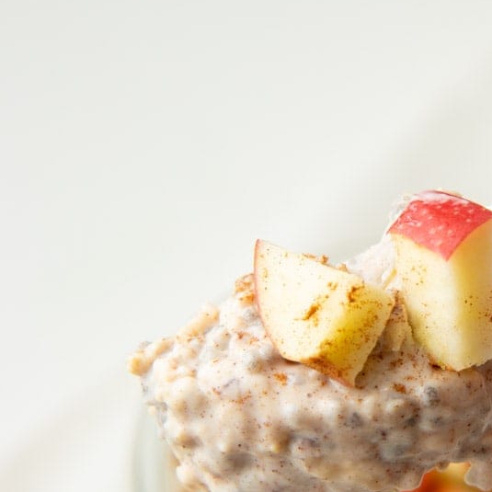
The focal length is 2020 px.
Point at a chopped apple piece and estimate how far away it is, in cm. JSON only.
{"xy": [450, 277], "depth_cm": 23.4}
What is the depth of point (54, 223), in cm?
42.0
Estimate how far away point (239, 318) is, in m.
0.242
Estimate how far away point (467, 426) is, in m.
0.240
